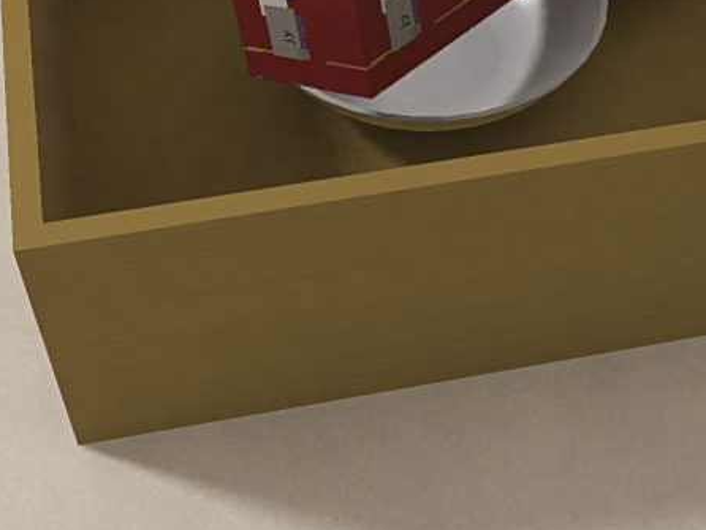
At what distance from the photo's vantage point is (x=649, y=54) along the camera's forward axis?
0.708m

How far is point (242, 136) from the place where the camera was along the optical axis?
2.232ft

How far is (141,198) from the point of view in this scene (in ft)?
2.158

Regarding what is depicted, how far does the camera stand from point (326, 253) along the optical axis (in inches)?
20.34

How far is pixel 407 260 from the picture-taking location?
0.528m

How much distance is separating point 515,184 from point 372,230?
0.173ft

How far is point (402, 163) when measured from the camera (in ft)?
2.186

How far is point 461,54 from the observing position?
2.316ft

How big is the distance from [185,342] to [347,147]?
0.168 meters

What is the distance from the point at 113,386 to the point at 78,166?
0.504 feet

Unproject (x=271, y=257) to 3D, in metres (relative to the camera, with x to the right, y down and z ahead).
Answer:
(-0.029, -0.003, 0.512)

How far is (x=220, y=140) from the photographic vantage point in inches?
26.75

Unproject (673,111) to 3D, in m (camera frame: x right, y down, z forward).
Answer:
(0.152, -0.073, 0.682)

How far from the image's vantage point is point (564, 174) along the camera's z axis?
50.7 centimetres

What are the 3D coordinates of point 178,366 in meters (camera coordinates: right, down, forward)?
(-0.066, 0.038, 0.551)
